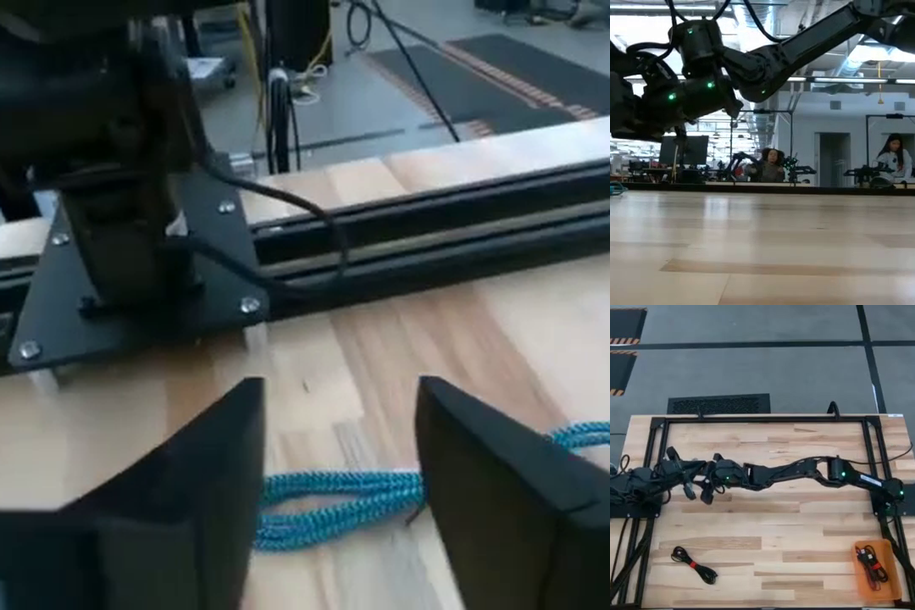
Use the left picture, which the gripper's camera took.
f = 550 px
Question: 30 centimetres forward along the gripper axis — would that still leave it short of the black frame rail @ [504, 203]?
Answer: Nope.

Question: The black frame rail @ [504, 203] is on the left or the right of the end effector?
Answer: Right.

